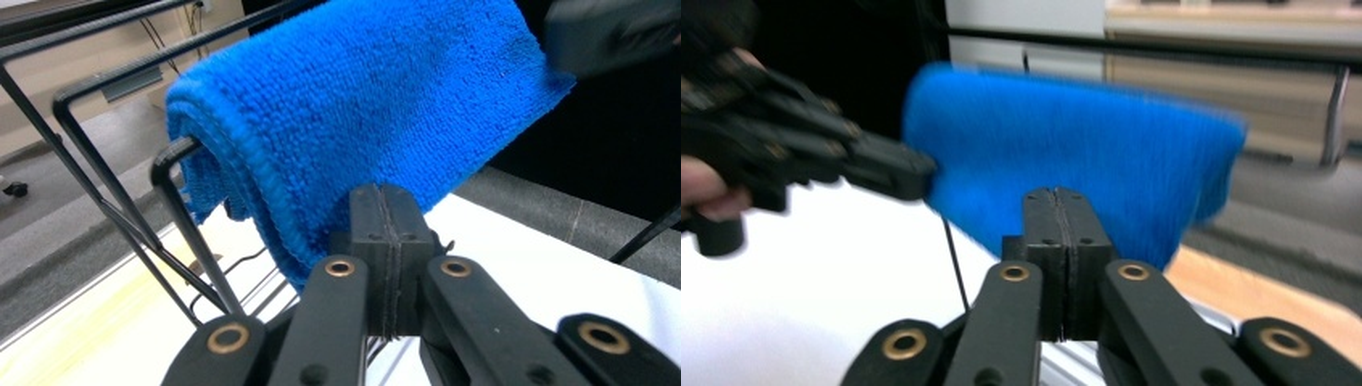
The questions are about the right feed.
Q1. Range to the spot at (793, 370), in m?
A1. 0.344 m.

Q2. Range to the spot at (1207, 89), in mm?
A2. 1225 mm.

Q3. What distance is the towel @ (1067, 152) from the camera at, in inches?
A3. 4.7 in.

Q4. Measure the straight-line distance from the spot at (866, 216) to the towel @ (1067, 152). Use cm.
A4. 50.4 cm.

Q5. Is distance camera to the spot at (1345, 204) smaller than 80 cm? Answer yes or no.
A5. No.

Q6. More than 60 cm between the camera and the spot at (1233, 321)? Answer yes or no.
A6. No.

